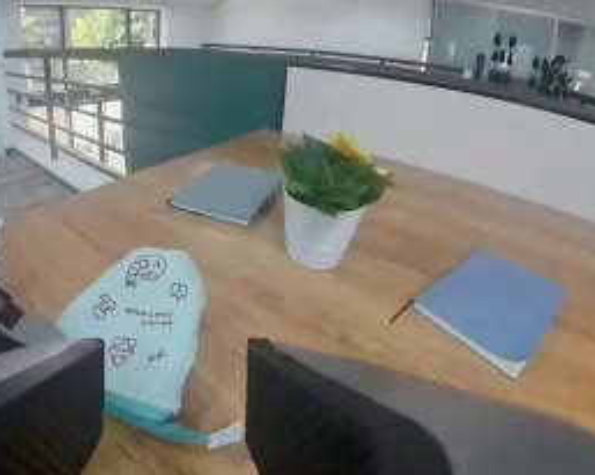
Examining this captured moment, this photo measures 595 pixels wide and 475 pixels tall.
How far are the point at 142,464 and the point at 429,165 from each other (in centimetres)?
88.0

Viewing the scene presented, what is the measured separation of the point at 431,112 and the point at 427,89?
57 millimetres

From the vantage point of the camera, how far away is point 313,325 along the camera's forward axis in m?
0.40

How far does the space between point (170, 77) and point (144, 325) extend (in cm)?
109.9

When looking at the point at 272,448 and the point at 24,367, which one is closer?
the point at 24,367

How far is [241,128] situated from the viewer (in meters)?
1.11

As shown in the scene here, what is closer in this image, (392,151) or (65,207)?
(65,207)

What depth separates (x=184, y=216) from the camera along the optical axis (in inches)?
21.76

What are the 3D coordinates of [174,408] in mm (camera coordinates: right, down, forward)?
(-91, 143, 268)

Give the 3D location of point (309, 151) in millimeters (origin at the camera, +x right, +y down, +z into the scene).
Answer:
(18, -113, 470)

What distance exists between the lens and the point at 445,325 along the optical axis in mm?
425

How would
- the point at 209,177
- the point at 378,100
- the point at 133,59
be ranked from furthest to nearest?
the point at 133,59 → the point at 378,100 → the point at 209,177

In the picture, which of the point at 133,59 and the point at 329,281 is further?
the point at 133,59

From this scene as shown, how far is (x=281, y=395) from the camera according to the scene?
3.93 inches

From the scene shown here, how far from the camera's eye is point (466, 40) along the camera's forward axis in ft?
16.16

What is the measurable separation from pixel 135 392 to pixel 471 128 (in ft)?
2.85

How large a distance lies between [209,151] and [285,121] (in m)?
0.31

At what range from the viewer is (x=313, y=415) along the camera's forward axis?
87mm

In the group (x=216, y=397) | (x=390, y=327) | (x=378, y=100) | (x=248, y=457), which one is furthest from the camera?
(x=378, y=100)

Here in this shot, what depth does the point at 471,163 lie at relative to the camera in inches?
33.84

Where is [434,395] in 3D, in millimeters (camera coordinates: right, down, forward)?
(33, 37, 84)

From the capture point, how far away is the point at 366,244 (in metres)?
0.56

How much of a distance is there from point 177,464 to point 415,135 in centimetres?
86.5
